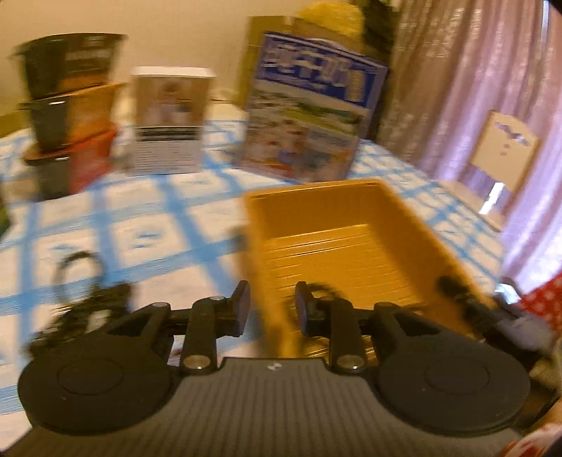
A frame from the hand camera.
depth of pixel (62, 121)
Give it in centimetres.
26.1
What's the range from the camera to pixel (85, 143)? Give it in centimetres.
32.2
From the camera, how far is pixel (349, 347)? Give it in centimetres.
6.6
What's the camera's distance to pixel (174, 162)? Give it in centimetres.
43.6
camera distance: pixel (340, 208) less than pixel (235, 105)? Answer yes or no.
yes
Depth reading at pixel (115, 216)? Give it in centimetres.
32.1
